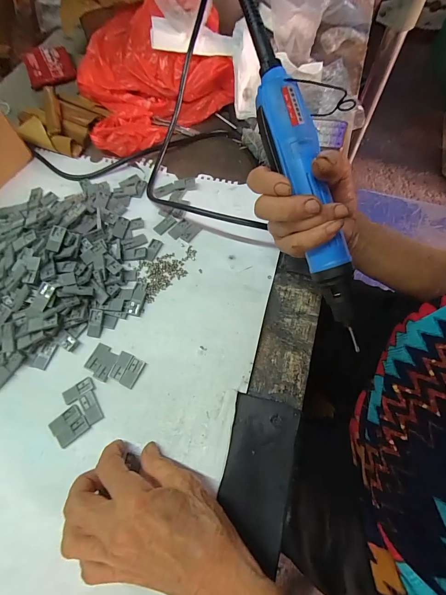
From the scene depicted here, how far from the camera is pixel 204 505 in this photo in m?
0.194

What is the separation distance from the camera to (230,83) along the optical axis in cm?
46.4

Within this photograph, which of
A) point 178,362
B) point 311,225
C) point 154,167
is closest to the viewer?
point 311,225

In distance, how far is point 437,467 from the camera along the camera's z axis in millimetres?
210

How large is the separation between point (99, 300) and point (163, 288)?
2.70 inches

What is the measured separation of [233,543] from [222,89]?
22.01 inches

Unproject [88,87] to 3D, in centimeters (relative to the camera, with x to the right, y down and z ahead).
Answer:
(-20.8, -32.6, 46.4)

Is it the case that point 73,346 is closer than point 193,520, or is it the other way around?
point 193,520

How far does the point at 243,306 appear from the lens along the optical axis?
1.007 feet

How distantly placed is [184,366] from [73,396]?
107 millimetres

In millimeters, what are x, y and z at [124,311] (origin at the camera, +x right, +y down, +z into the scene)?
(-104, 14, 315)

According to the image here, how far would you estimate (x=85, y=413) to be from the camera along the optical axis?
27.3 centimetres

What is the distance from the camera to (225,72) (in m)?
0.456

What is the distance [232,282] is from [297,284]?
0.070 metres

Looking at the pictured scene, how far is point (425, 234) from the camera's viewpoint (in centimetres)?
101.8

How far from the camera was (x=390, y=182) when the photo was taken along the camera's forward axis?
4.302 ft

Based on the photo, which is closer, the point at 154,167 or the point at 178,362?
the point at 178,362

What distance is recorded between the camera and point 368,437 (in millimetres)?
291

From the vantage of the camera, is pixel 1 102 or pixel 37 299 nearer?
pixel 37 299

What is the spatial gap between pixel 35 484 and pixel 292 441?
8.64 inches

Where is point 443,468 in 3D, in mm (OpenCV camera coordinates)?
(152, 118, 206)

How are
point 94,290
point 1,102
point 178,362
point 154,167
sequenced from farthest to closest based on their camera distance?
1. point 1,102
2. point 154,167
3. point 94,290
4. point 178,362
